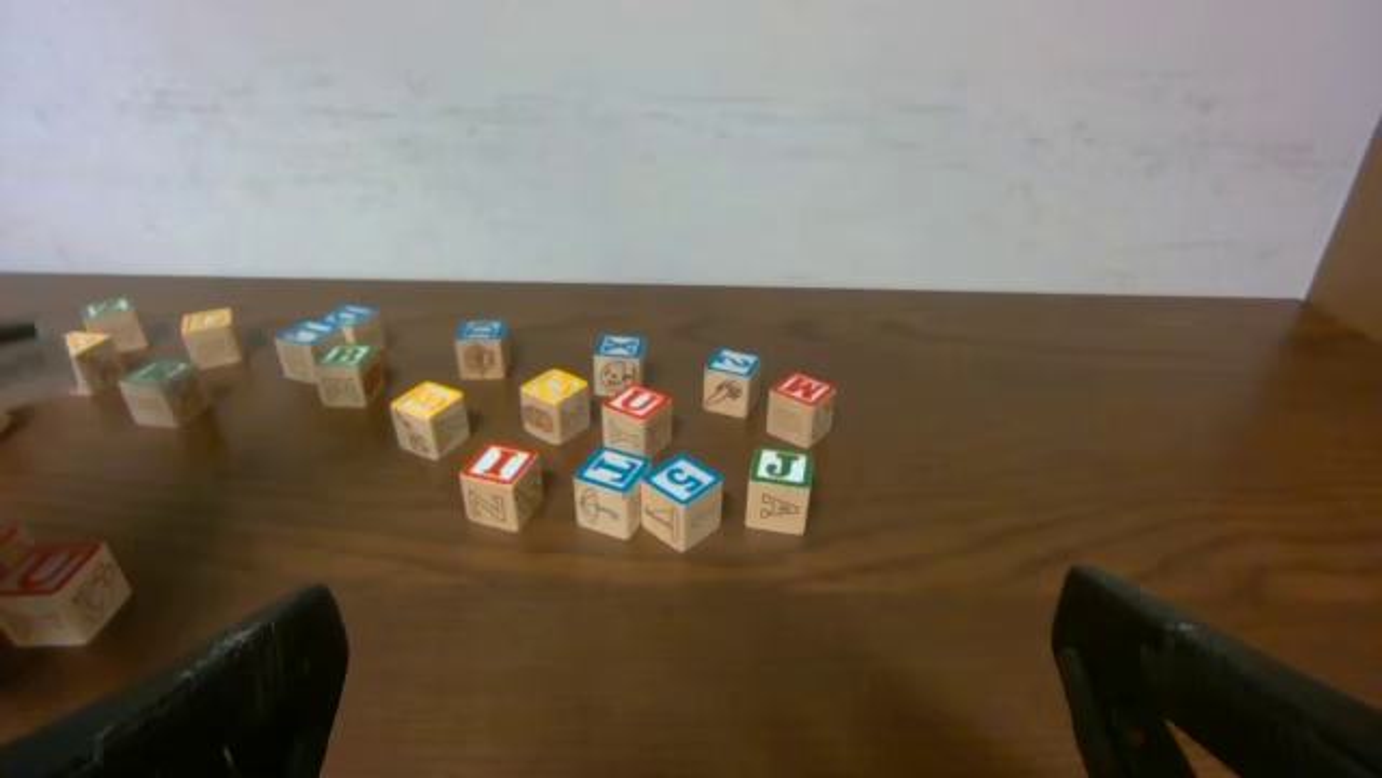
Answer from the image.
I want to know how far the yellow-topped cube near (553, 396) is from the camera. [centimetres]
~40 cm

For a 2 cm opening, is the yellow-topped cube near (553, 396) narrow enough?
No

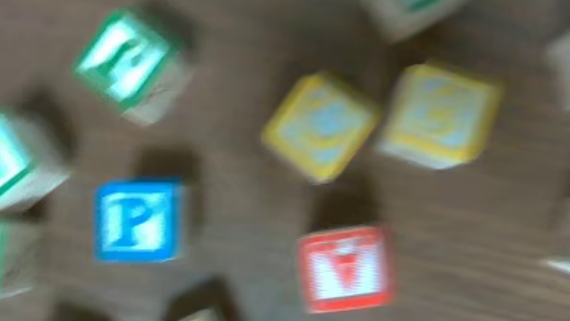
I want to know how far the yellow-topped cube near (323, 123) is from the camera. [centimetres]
~18 cm

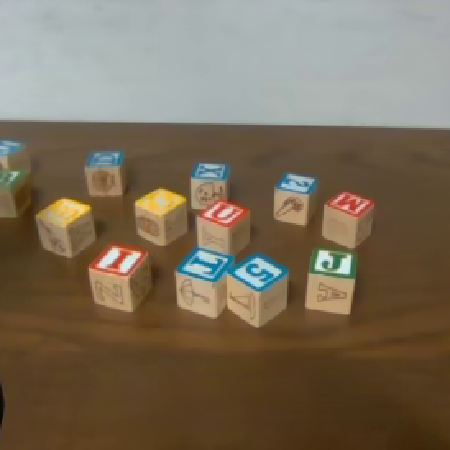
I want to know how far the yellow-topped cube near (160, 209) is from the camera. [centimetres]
~40 cm

